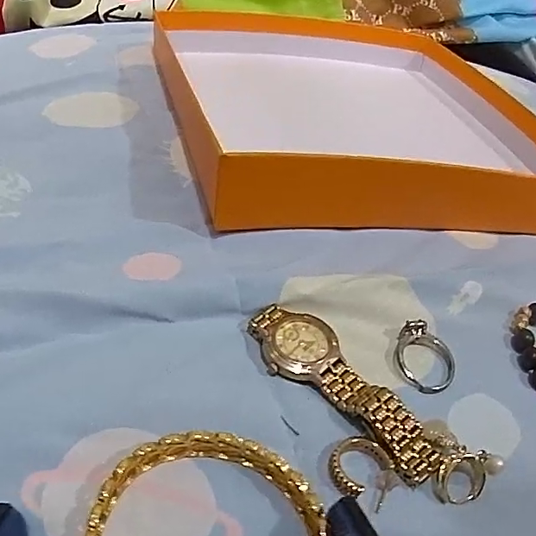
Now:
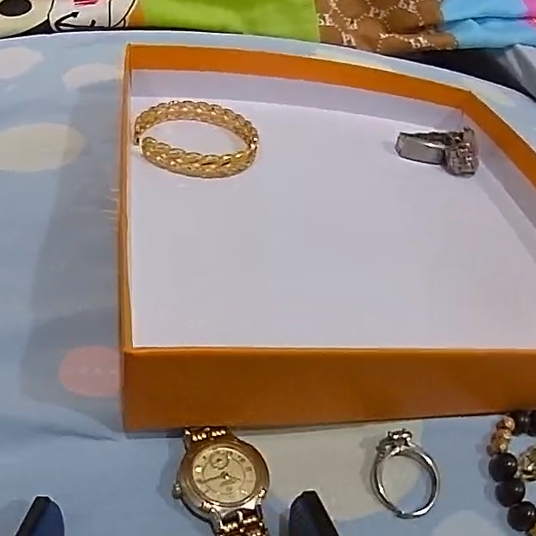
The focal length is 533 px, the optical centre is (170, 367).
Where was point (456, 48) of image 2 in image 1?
[474, 42]
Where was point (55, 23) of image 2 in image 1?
[104, 15]
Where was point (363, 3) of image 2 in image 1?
[387, 1]
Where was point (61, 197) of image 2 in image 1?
[121, 146]
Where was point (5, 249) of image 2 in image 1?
[74, 183]
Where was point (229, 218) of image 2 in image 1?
hidden
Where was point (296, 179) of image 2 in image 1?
[325, 138]
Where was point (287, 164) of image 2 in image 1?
[318, 127]
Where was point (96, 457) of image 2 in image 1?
[157, 331]
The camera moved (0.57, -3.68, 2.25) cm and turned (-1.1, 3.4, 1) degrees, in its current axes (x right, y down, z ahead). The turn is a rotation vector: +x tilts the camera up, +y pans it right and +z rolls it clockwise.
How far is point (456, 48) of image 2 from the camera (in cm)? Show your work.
In image 1: (474, 42)
Lens distortion: too large to triangulate
Depth ≈ 37.6 cm
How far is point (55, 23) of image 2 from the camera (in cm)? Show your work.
In image 1: (104, 15)
Lens distortion: too large to triangulate
Depth ≈ 33.4 cm
